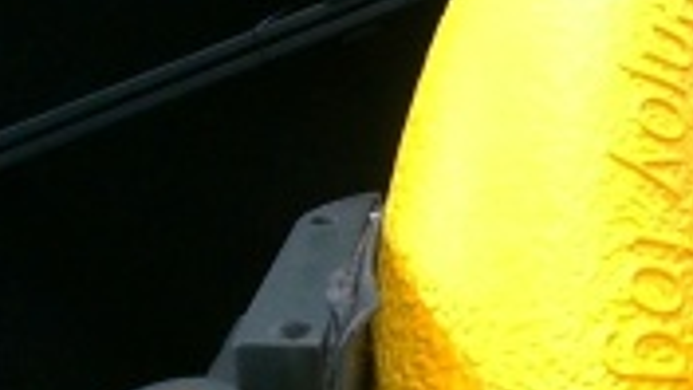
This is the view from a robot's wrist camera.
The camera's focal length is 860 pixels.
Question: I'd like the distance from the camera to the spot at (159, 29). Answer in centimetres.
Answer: ~107.0 centimetres.

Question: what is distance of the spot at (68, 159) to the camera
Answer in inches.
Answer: ~43.1 inches.

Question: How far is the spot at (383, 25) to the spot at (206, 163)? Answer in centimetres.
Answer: ~27.9 centimetres.

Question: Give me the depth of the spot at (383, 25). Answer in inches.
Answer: ~42.0 inches.

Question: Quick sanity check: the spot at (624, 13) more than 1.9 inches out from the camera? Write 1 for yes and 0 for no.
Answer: 1

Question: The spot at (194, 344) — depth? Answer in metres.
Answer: ~1.172 metres.

